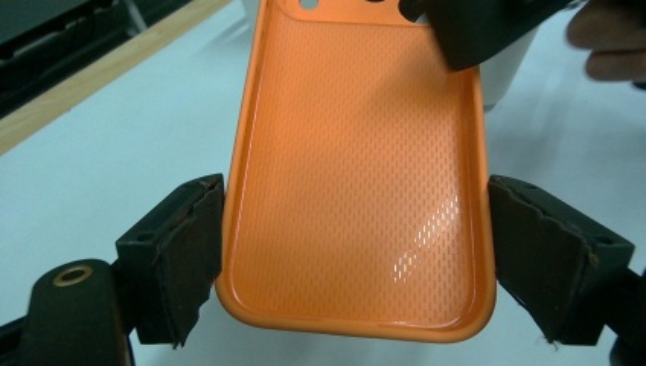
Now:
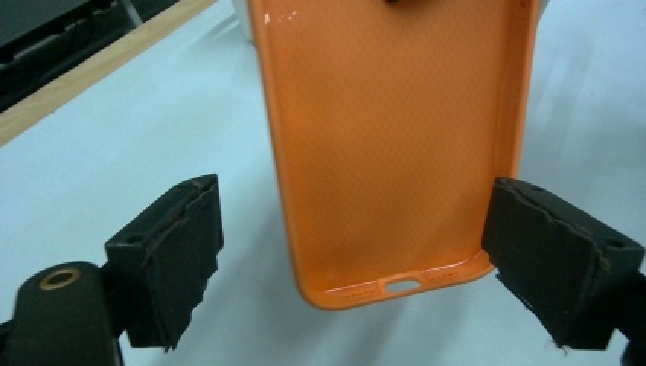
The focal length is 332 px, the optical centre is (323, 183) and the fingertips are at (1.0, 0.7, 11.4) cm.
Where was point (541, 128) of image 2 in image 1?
[537, 134]
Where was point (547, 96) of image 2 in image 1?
[543, 104]
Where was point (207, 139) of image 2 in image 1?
[216, 140]
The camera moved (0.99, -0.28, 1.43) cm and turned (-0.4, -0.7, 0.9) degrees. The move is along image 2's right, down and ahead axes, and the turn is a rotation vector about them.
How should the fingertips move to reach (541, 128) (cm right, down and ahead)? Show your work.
In image 1: (537, 134)
Lens distortion: small
Corrected for the turn = (537, 134) rotated by (0.4, 0.7, -0.9) degrees = (542, 128)
Shift in x = 542 - 541 = 1 px, too small to triangulate
Depth by eye ≈ 24.6 cm
Right of the camera ≈ 16.4 cm
Down from the camera ≈ -4.1 cm
From the fingertips = (right, down, depth) - fingertips = (16.4, -4.1, 24.6) - (1.0, 0.7, 11.4) = (15.4, -4.8, 13.2) cm
Between the fingers? no
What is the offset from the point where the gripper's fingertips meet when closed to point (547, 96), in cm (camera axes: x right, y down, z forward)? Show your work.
In image 1: (543, 104)
Lens distortion: small
Corrected for the turn = (543, 104) rotated by (0.4, 0.7, -0.9) degrees = (548, 97)
Shift in x = 548 - 547 = 1 px, too small to triangulate
Depth by eye ≈ 26.4 cm
Right of the camera ≈ 18.1 cm
Down from the camera ≈ -7.0 cm
From the fingertips = (right, down, depth) - fingertips = (18.1, -7.0, 26.4) - (1.0, 0.7, 11.4) = (17.1, -7.7, 15.0) cm
Between the fingers? no
